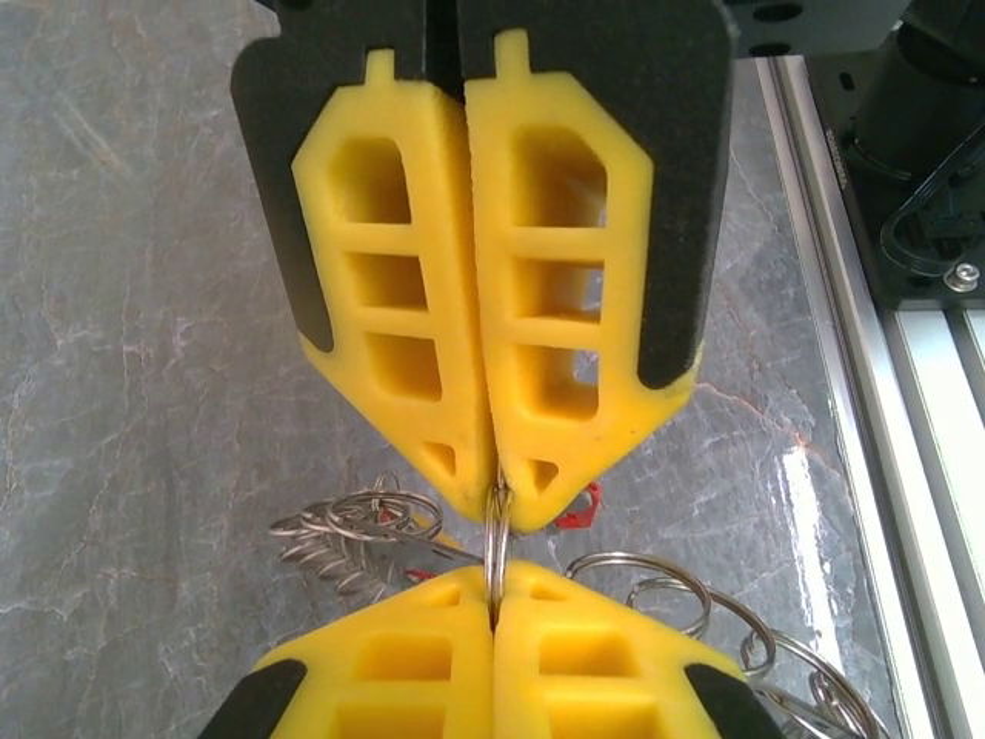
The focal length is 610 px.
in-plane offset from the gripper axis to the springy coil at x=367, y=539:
left 55 mm, then down 109 mm
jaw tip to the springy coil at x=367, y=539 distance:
183 mm
